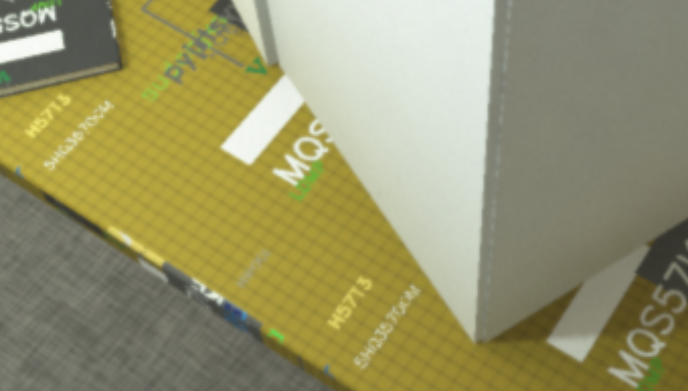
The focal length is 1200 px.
- 3D dist the spot at pixel (385, 27) to the spot at pixel (575, 272): 23.9 cm.
- the spot at pixel (385, 27) z-depth: 60.5 cm.
- range the spot at pixel (278, 63) to the spot at pixel (330, 35): 17.9 cm.
- the spot at pixel (278, 63) or the spot at pixel (575, 217) in front: The spot at pixel (575, 217).
- the spot at pixel (575, 272) or the spot at pixel (399, 25) farther away: The spot at pixel (575, 272).
- estimated depth of the spot at pixel (330, 35): 70.9 cm.
- estimated depth of the spot at pixel (381, 205): 80.9 cm.
